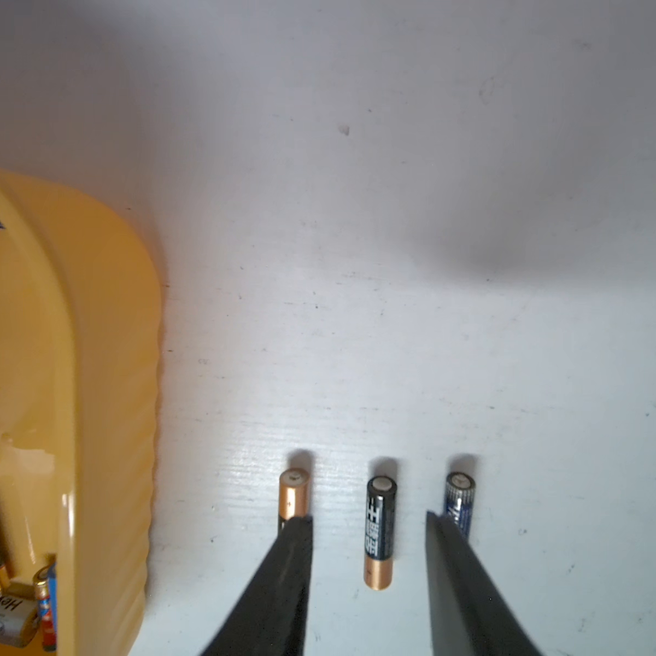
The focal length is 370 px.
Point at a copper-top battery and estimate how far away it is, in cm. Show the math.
Position in the image: (380, 513)
Opposite edges: (376, 590), (382, 476)
Apparent span = √((382 - 376)² + (590 - 476)²) = 114 px
Actual span ≈ 5.1 cm
Depth = focal length · actual span / apparent span = 370 · 5.1 / 114 = 16.6 cm
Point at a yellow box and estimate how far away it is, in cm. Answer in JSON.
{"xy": [12, 320], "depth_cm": 16.1}
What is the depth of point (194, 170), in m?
0.148
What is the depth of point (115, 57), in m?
0.140
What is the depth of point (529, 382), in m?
0.162
